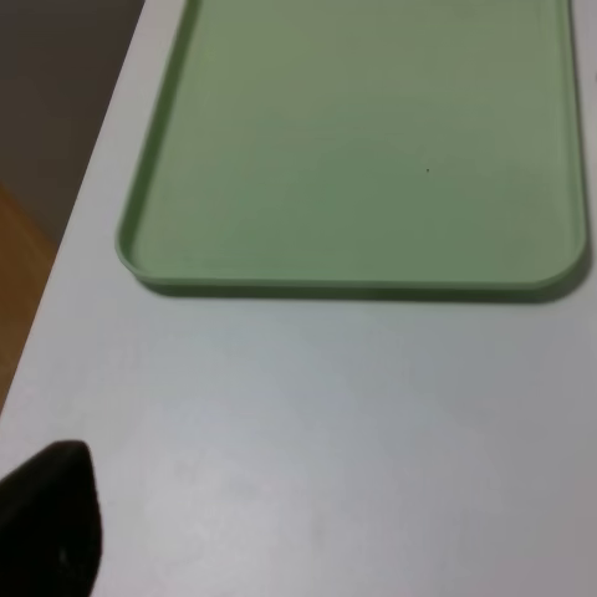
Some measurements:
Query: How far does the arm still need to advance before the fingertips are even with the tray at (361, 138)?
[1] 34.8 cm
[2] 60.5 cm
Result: [1]
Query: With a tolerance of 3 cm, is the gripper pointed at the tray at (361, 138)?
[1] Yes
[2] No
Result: [1]
